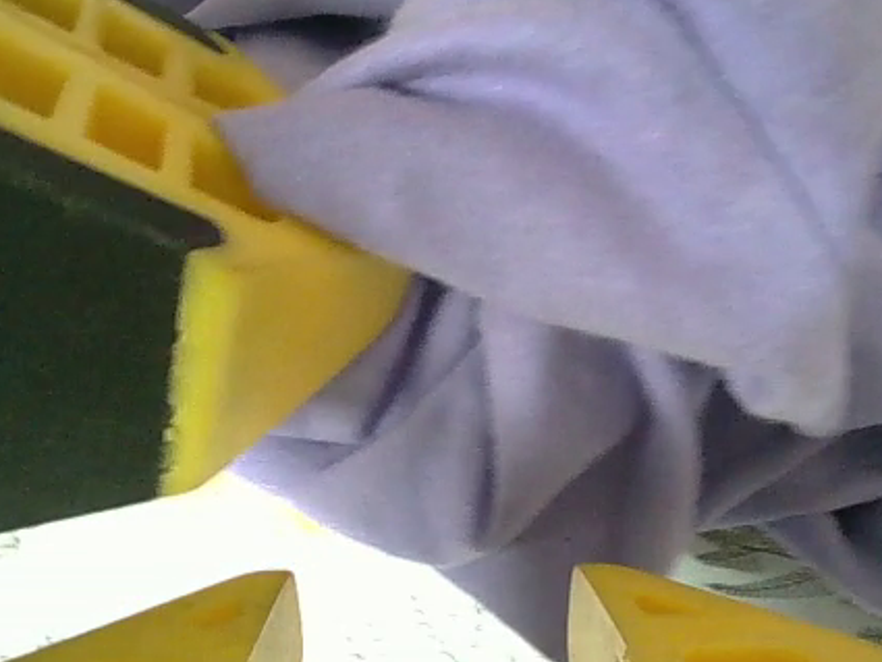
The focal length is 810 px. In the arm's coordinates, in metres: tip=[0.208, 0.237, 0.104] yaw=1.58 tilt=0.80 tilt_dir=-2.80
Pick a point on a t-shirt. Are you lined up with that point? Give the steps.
T-shirt: at (690, 152)
Where the gripper would land if it went straight down: (504, 591)
Gap right in the picture ≈ 0.033 m
Gap up in the picture ≈ 0.044 m
Picture right, in the arm's axes = (cos(yaw), sin(yaw)) = (cos(1.58), sin(1.58)) = (-0.009, 1.000)
Picture up, in the arm's axes = (-sin(yaw), cos(yaw)) = (-1.000, -0.009)
Move = gap right × picture right + gap up × picture up = 0.033 × (-0.009, 1.000) + 0.044 × (-1.000, -0.009) = (-0.044, 0.033) m
Goal = tip + move = (0.208, 0.237) + (-0.044, 0.033) = (0.164, 0.270) m
Distance to move = √((-0.044)² + 0.033²) = 0.055 m
Lined up (within 0.02 m)? 0.055 ≥ 0.02, so no
